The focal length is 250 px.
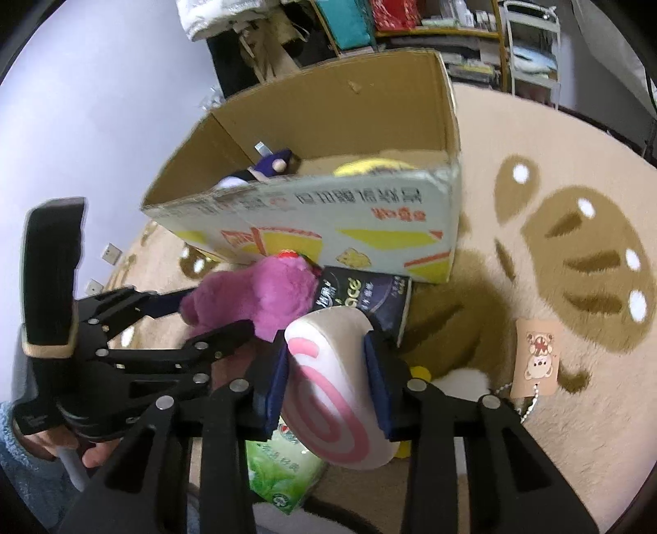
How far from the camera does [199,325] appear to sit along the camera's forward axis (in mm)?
169

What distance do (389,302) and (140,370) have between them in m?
0.156

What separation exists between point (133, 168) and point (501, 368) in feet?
4.420

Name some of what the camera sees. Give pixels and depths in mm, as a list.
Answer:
- pale pink swirl-roll cushion (341, 390): 90 mm
- green tissue pack (283, 468): 124 mm

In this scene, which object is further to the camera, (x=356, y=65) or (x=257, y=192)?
(x=356, y=65)

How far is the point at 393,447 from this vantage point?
8.9 centimetres

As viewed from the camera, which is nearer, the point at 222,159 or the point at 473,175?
the point at 473,175

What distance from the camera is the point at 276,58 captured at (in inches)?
30.74

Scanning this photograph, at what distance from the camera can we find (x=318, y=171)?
0.260 metres

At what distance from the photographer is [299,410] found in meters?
0.103

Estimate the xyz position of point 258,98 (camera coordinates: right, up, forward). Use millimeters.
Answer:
(-67, 172, 200)

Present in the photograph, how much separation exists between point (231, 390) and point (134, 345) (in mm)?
309

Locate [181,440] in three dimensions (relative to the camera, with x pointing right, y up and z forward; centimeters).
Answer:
(-4.5, -5.1, 5.5)

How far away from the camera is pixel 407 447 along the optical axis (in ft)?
0.389

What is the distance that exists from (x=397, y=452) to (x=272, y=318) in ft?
0.397

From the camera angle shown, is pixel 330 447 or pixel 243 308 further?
pixel 243 308

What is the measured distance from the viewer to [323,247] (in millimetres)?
159

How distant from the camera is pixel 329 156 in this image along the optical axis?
0.857ft
